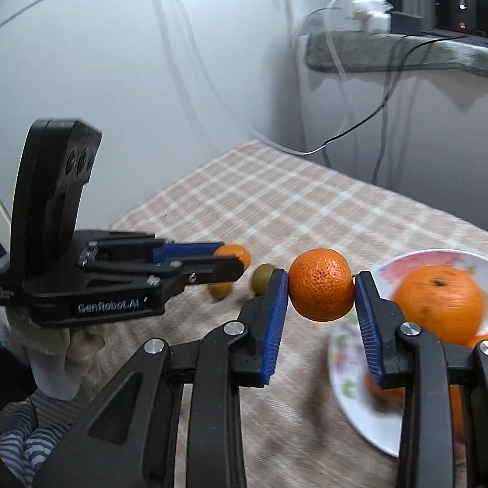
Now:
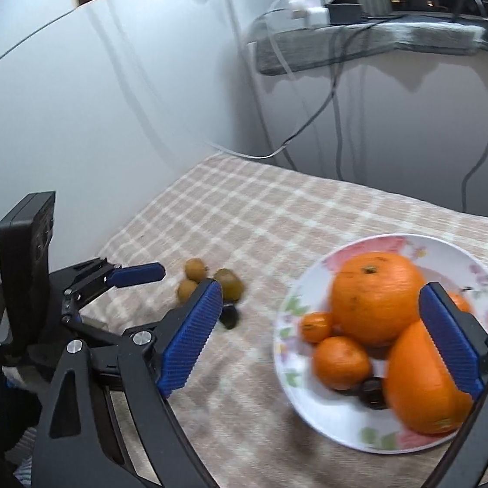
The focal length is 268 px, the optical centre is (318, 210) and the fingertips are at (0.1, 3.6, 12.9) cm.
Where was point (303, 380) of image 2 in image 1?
[358, 391]
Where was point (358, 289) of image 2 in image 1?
[432, 300]
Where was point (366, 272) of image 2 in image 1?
[437, 285]
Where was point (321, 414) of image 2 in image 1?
[375, 427]
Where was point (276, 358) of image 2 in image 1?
[331, 367]
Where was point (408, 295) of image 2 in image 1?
[477, 311]
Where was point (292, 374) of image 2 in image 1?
[347, 385]
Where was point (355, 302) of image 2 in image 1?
[425, 313]
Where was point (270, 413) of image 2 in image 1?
[311, 425]
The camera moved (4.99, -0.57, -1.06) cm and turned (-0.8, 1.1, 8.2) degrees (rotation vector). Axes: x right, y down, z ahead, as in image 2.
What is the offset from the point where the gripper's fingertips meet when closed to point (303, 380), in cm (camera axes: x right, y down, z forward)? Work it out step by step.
Match in image 1: (358, 391)
Lens distortion: too large to triangulate
Depth by eye ≈ 15.7 cm
Right of the camera ≈ -1.0 cm
Down from the camera ≈ 11.6 cm
Offset = (right, down, depth) − fingertips = (-1.0, 11.6, 15.7) − (0.1, 3.6, 12.9) = (-1.1, 8.0, 2.8) cm
Between the fingers? no
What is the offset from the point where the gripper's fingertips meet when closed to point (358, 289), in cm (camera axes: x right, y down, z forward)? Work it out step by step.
Match in image 1: (432, 300)
Lens distortion: too large to triangulate
Depth by eye ≈ 16.8 cm
Right of the camera ≈ 2.6 cm
Down from the camera ≈ 5.1 cm
Offset = (right, down, depth) − fingertips = (2.6, 5.1, 16.8) − (0.1, 3.6, 12.9) = (2.5, 1.5, 3.9) cm
Between the fingers? no
